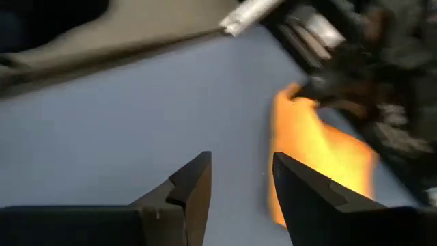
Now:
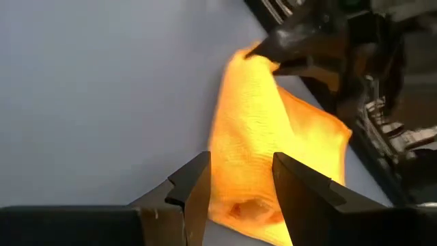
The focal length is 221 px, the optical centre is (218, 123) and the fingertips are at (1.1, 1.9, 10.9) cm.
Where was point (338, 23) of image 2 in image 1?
[361, 72]
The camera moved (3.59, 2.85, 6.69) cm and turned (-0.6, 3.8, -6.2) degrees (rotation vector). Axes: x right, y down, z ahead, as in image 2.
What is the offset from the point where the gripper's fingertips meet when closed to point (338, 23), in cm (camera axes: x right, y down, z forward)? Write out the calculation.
Match in image 1: (361, 72)
Lens distortion: small
Without the rotation = (361, 72) rotated by (0.6, -3.8, 6.2) degrees = (346, 86)
Shift in y = 86 - 23 = 63 px
Pixels from centre = 86 - 123 = -37 px
Depth = (focal length × move down - pixels from centre × move ahead) / shift = (221 × 2.85 - (-37) × 6.69) / 63 = (629.85 - (-247.53)) / 63 = 877.38 / 63 = 13.9 cm
Right of the camera ≈ 7.7 cm
Down from the camera ≈ -6.4 cm
From the fingertips = (right, down, depth) - fingertips = (7.7, -6.4, 13.9) - (1.1, 1.9, 10.9) = (6.6, -8.3, 3.0) cm
Between the fingers? no
